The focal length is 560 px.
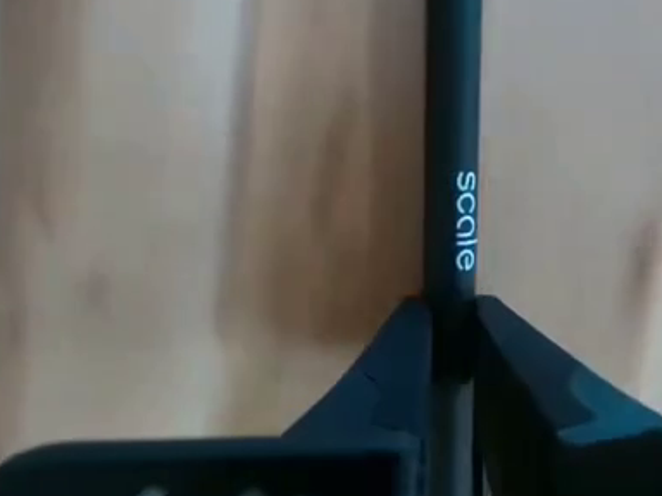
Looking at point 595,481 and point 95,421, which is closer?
point 595,481

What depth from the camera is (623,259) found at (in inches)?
4.15

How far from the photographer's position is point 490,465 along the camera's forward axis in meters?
0.082

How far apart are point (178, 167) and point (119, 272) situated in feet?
0.074

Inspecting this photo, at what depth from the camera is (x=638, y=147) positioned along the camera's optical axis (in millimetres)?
101

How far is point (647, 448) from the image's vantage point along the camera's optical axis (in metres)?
0.037

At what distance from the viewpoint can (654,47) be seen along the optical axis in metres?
0.098

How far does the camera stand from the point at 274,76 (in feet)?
0.334

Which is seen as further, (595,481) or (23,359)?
(23,359)

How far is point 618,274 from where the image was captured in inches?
4.17

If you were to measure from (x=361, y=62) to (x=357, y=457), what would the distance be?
3.17 inches

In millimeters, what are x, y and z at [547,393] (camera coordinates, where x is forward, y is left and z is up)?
(66, -26, -18)

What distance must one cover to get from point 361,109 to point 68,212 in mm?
57

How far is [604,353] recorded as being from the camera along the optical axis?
10.9 centimetres

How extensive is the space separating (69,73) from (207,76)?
2.4cm

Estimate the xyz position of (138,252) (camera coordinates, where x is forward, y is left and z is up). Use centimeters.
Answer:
(10.9, 3.5, -0.1)
